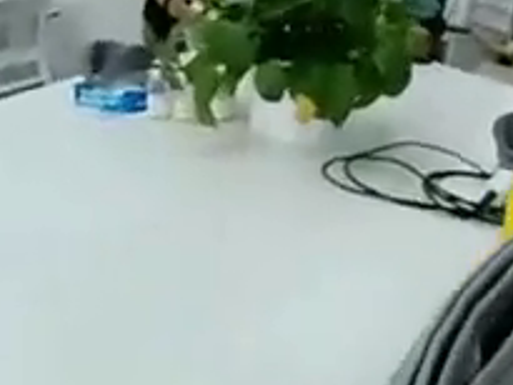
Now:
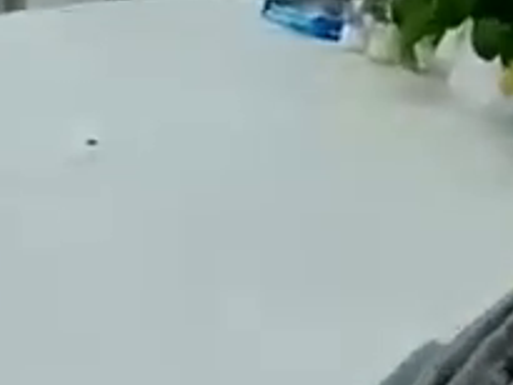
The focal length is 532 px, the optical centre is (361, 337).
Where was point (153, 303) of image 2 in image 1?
out of view
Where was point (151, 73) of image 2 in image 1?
out of view
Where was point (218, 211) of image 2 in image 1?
[69, 330]
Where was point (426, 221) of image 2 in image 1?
[239, 282]
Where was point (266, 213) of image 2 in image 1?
[106, 320]
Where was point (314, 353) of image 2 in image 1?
out of view
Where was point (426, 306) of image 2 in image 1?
[246, 362]
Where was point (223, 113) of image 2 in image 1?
[56, 230]
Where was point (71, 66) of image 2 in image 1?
out of view
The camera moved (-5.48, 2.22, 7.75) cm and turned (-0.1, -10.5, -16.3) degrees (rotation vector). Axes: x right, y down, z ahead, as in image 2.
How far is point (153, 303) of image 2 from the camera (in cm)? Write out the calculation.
Same point in image 1: out of view, so can't triangulate
Estimated depth ≈ 25.9 cm
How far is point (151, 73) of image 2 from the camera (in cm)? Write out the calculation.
Same point in image 1: out of view, so can't triangulate
Estimated depth ≈ 49.0 cm
